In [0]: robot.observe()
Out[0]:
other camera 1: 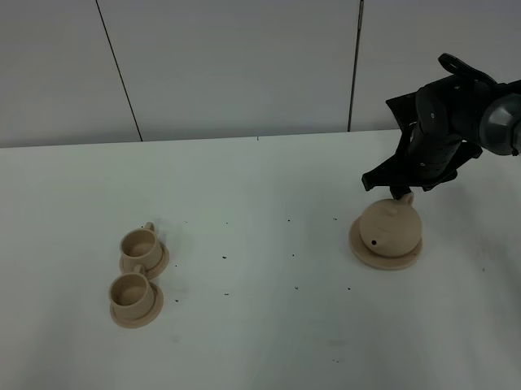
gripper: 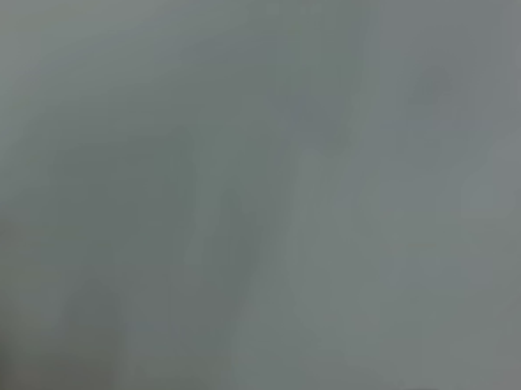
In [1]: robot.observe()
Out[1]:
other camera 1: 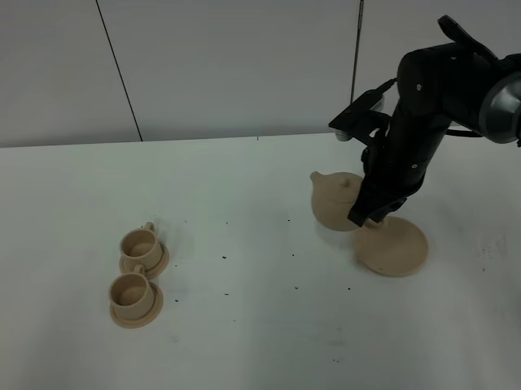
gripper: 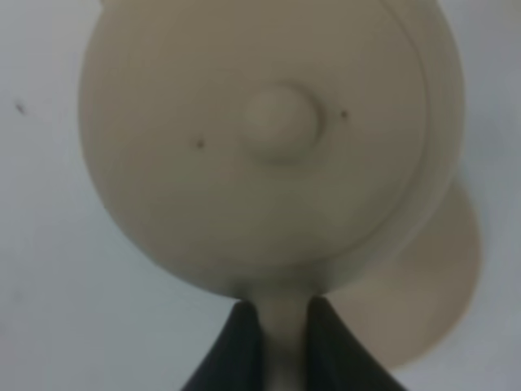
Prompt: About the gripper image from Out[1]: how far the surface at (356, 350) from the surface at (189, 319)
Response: 15.1 cm

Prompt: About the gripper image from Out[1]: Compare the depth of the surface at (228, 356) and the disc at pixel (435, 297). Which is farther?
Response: the disc at pixel (435, 297)

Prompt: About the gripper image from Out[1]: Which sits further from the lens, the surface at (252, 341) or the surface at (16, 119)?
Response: the surface at (16, 119)

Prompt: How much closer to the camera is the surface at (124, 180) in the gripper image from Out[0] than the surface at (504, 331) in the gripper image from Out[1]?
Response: 6.6 cm

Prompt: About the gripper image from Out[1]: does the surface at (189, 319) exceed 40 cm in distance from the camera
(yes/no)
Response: no

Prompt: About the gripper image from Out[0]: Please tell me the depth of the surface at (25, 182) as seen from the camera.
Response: 16.5 cm

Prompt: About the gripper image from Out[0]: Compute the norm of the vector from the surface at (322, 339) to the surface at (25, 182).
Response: 5.4 cm

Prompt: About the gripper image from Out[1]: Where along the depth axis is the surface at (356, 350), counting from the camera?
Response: 9.0 cm

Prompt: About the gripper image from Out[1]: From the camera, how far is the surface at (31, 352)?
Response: 23.0 cm

